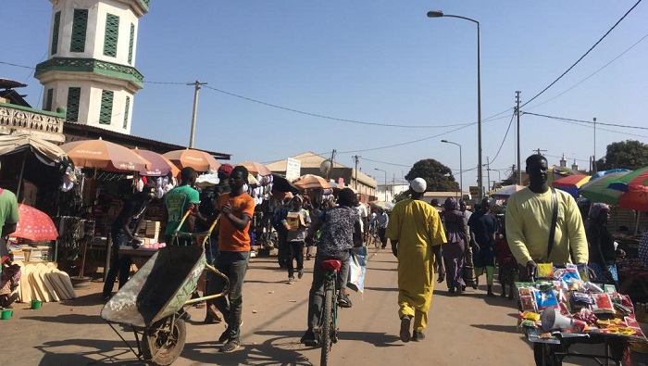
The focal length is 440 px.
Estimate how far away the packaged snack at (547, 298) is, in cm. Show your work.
Edges: (535, 299), (557, 299)
Real size ≈ 16.4 cm
Size in pixels = 557 - 535 = 22 px
Depth = focal length × real size / size in pixels = 440 × 16.4 / 22 = 328.0 cm
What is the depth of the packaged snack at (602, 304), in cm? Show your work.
Edges: (593, 310), (614, 310)
Real size ≈ 15.5 cm
Size in pixels = 614 - 593 = 21 px
Depth = focal length × real size / size in pixels = 440 × 15.5 / 21 = 324.8 cm
